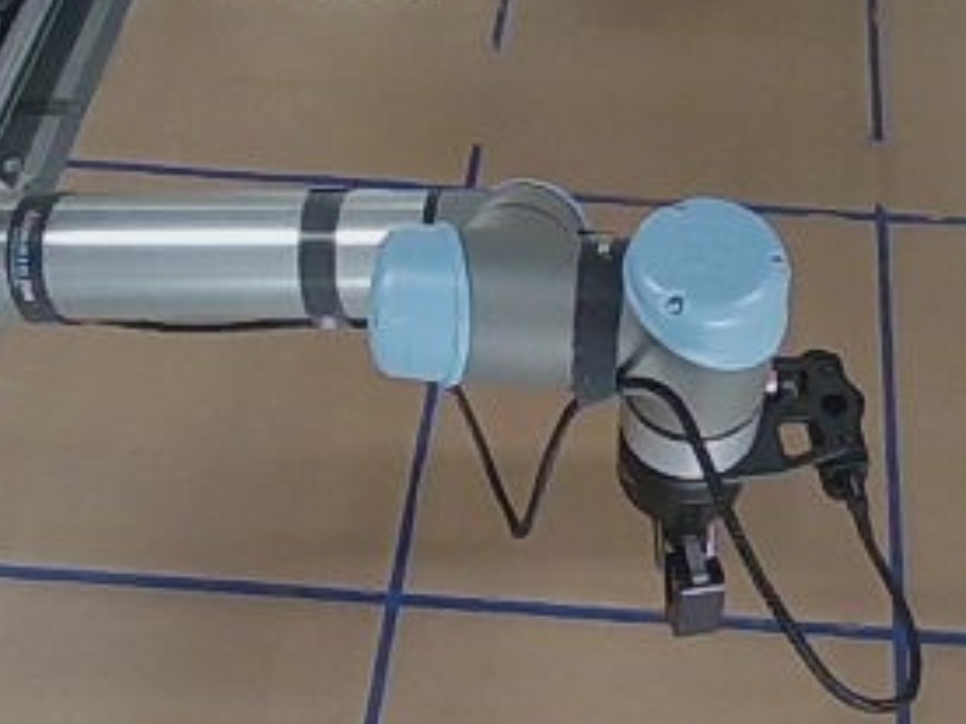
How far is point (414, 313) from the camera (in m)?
0.590
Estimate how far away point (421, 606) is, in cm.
102.1
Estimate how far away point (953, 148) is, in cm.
128.6
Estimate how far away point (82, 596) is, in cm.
102.8
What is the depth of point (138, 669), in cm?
99.2
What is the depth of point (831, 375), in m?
0.726
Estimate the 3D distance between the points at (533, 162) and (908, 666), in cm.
58.2
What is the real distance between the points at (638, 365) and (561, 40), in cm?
82.5
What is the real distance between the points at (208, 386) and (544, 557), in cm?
34.0
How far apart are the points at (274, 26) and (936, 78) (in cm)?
70.3
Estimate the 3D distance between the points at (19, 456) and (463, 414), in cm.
37.5
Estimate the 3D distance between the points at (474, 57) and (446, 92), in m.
0.054
